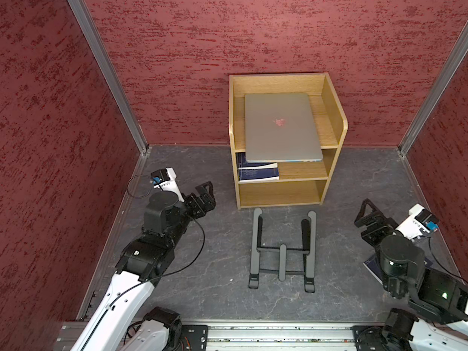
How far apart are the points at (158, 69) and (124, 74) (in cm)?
13.3
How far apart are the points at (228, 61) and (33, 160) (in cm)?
63.9
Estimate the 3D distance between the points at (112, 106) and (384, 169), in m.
1.116
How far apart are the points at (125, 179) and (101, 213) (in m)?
0.205
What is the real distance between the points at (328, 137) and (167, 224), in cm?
51.5
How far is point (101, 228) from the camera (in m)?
0.962
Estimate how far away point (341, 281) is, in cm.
86.7
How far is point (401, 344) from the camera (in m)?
0.652
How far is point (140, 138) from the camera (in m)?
1.210
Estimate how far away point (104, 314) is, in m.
0.443
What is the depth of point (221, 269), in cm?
88.9
